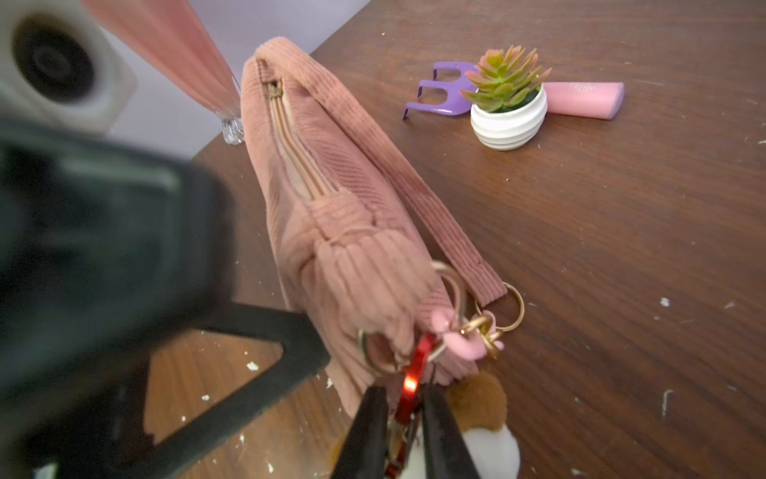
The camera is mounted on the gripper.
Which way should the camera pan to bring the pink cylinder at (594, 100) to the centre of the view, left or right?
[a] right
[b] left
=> a
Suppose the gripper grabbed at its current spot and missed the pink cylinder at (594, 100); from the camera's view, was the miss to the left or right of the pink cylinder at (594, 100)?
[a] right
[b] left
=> b
